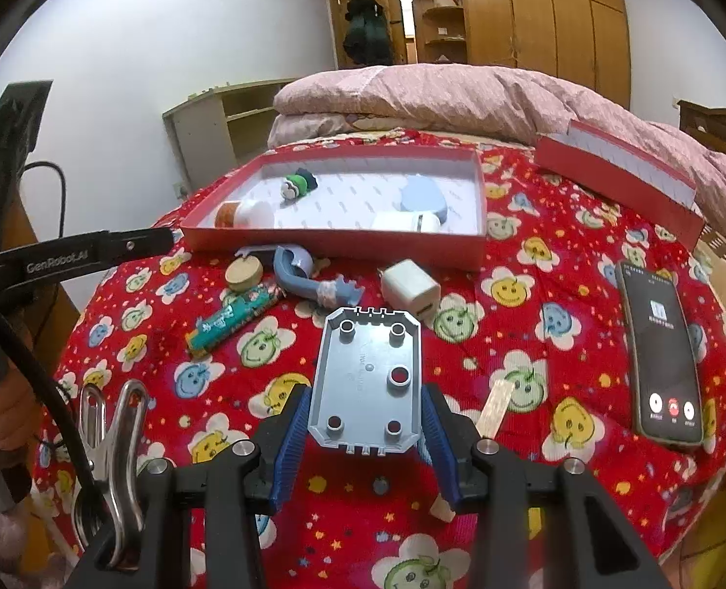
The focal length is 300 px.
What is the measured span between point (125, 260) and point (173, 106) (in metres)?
1.641

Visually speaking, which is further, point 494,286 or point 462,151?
point 462,151

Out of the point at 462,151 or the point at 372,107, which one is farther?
the point at 372,107

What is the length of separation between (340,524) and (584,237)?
0.292 metres

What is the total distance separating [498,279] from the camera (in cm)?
20.2

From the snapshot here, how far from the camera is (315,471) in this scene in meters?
0.127

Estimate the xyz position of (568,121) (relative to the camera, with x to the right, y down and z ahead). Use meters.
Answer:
(0.484, -0.426, 0.505)

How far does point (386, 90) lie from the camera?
68.1cm

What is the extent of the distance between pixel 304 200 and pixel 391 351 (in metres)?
0.231

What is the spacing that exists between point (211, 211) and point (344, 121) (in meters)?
0.602

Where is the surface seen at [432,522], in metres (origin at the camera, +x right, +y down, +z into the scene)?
(0.031, 0.101, 0.103)

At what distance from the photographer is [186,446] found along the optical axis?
13.8cm

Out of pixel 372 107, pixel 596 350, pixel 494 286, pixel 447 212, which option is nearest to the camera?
pixel 596 350

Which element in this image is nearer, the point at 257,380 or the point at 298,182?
the point at 257,380

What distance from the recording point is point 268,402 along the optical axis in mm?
156

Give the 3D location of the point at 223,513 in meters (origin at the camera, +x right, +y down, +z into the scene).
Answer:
(-0.031, 0.047, 0.047)

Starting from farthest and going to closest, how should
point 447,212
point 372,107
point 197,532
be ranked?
point 372,107, point 447,212, point 197,532

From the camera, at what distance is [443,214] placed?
0.245m

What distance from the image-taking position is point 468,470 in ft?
0.215

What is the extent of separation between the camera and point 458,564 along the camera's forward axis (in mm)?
83

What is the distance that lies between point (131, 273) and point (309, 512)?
1.065 ft

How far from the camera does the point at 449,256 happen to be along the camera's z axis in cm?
20.3
